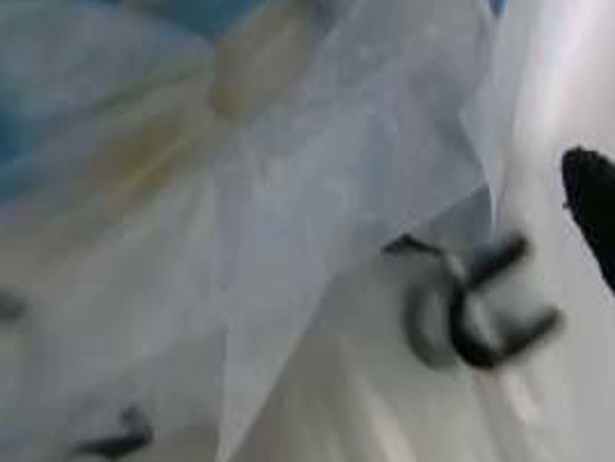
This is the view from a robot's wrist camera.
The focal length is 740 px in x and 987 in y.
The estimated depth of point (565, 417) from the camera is 22.8 centimeters.
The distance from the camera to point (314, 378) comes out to 23.9 centimeters.
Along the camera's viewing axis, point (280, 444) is 24.1 centimeters out.
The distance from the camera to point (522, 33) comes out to 23.9 centimeters.
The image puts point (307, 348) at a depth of 24.0 centimeters.
